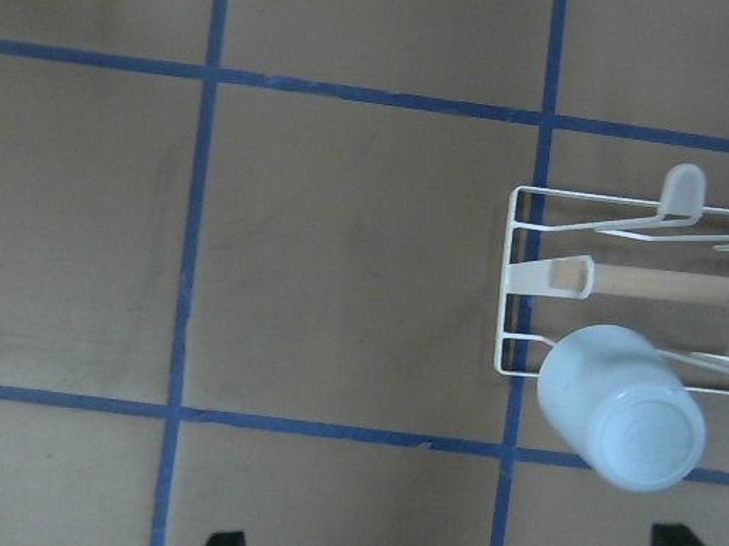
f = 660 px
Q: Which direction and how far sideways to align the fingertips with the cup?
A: 93 millimetres to the right
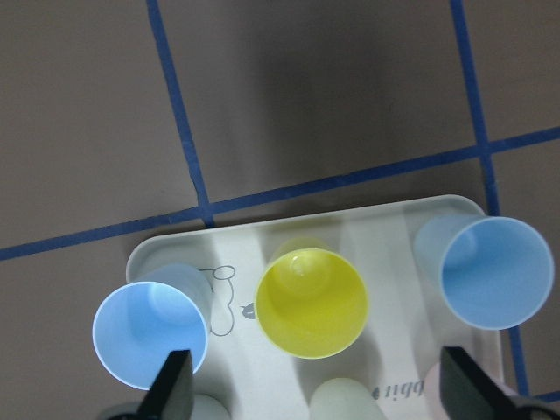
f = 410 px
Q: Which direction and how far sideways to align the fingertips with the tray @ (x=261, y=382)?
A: 33 millimetres to the left
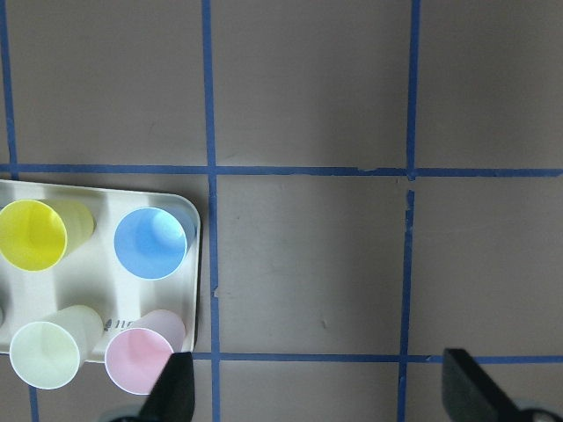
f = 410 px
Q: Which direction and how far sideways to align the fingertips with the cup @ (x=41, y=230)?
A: 297 millimetres to the left
